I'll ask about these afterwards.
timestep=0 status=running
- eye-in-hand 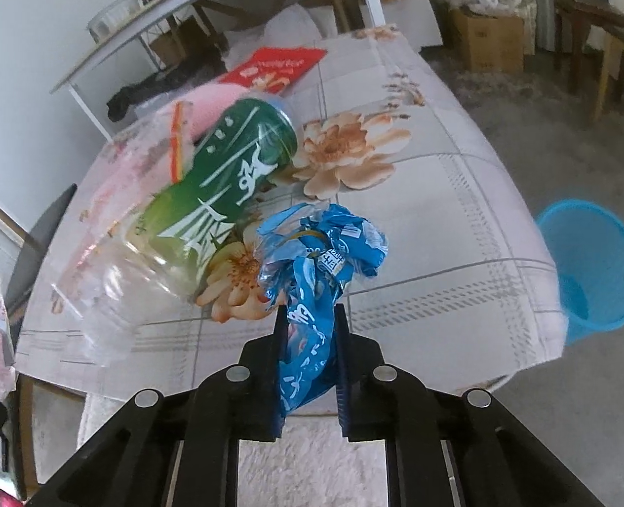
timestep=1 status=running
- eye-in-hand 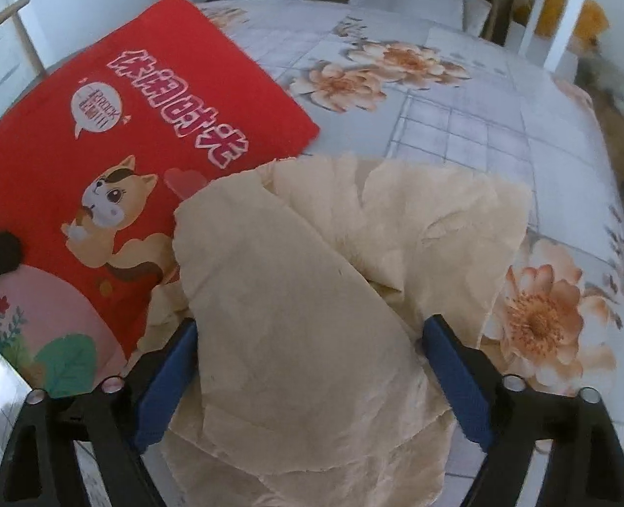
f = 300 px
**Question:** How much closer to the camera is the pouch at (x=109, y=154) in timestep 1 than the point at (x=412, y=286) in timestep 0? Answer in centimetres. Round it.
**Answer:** 5

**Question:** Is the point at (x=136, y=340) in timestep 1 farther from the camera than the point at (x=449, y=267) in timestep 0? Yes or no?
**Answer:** no

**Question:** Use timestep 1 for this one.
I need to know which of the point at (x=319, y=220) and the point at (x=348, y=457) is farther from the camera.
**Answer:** point at (x=319, y=220)

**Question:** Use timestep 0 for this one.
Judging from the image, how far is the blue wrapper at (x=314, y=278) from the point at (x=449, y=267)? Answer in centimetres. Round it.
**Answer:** 9

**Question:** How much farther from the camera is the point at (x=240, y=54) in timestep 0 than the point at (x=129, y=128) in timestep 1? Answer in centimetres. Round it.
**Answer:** 89

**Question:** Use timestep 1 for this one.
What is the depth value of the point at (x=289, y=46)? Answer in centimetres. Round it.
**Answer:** 22

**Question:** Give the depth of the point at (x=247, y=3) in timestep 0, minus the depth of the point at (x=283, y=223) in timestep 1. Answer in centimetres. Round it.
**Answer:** 128

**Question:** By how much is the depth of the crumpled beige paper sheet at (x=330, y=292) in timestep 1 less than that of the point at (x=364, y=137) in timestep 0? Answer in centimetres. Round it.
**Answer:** 15

